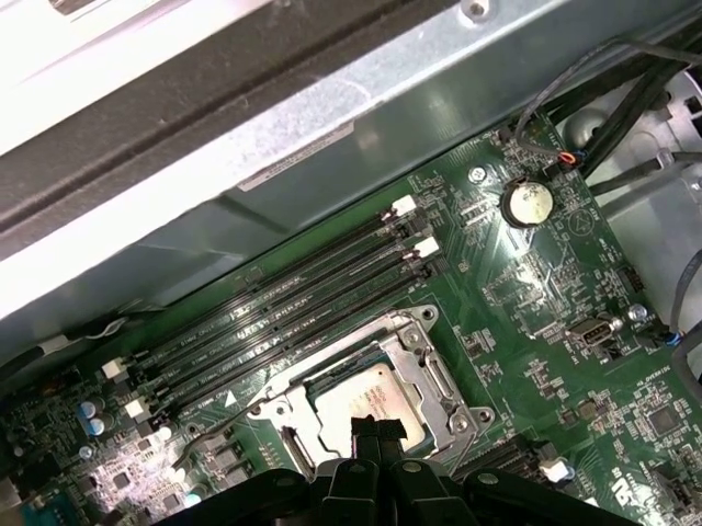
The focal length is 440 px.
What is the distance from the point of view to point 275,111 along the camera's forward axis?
5.7 centimetres

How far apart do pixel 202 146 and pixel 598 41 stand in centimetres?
16.3

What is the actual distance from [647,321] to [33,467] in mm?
299

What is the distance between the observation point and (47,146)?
56 millimetres

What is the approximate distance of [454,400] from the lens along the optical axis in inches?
7.92

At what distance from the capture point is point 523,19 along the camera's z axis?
0.187 feet

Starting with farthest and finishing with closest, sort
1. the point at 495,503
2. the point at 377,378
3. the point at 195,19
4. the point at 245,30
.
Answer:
the point at 195,19
the point at 377,378
the point at 495,503
the point at 245,30

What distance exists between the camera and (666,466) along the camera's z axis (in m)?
0.205

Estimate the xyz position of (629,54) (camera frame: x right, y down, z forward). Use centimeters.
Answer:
(14.1, -10.9, 21.7)

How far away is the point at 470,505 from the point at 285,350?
12.1 cm

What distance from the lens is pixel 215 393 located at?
0.206m

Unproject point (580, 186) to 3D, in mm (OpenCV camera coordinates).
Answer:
(109, -39, 204)

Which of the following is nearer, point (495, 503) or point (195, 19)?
point (495, 503)

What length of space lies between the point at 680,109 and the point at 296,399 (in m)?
0.233

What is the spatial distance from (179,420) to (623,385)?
0.213m

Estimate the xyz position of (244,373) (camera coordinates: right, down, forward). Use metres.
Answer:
(-0.051, 0.049, 0.205)

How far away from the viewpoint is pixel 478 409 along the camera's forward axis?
20.4 centimetres

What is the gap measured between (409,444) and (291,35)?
0.601 feet

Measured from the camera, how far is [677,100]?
20.9 cm

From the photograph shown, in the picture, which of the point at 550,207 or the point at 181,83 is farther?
the point at 550,207

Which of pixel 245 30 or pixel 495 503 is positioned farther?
pixel 495 503

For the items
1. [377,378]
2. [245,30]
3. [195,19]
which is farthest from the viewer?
[195,19]

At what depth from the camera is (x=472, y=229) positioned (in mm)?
204
